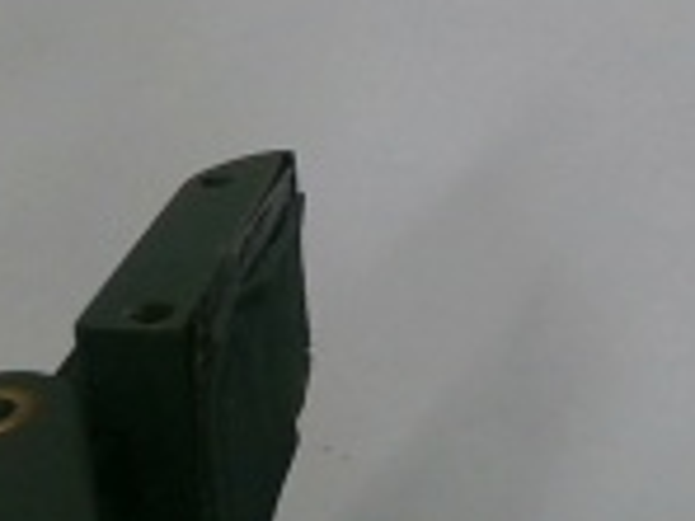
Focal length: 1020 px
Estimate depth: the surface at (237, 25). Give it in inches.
about 7.4 inches

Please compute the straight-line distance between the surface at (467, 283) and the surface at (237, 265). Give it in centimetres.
about 8.7 centimetres

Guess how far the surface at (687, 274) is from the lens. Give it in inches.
about 6.7 inches

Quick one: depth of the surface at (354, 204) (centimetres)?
about 17.7 centimetres

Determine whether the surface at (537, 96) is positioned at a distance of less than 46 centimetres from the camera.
yes

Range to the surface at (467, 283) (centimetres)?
about 17.2 centimetres

